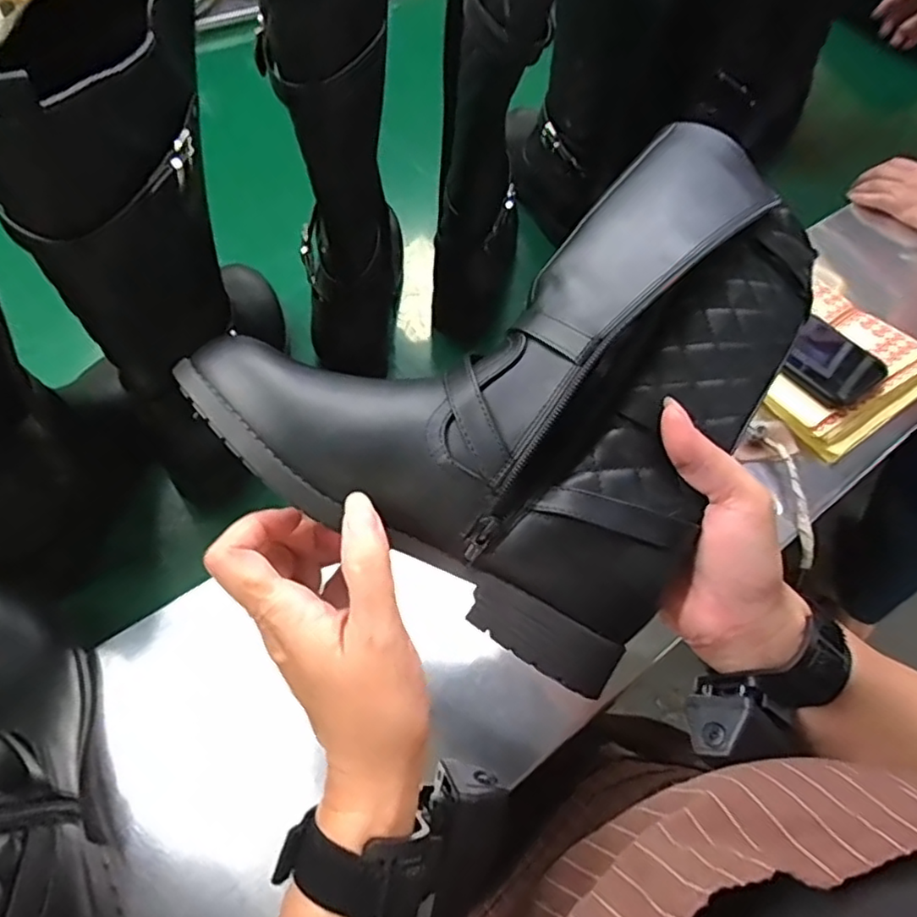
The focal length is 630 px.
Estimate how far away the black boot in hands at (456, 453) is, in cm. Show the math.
Edges: (698, 123), (405, 554)
Real size ~ 28.8 cm
Apparent size = sqrt((698 - 405)**2 + (554 - 123)**2) = 521 px
Distance from the camera = focal length * real size / apparent size = 630 * 28.8 / 521 = 34.8 cm
